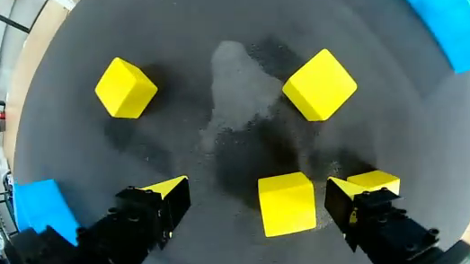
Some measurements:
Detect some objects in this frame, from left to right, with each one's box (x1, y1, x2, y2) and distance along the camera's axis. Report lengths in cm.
- yellow cube: [95, 57, 158, 119], 9.8 cm
- yellow cube: [258, 172, 316, 237], 9.2 cm
- yellow cube: [282, 49, 358, 121], 9.6 cm
- yellow cube: [347, 171, 400, 195], 10.3 cm

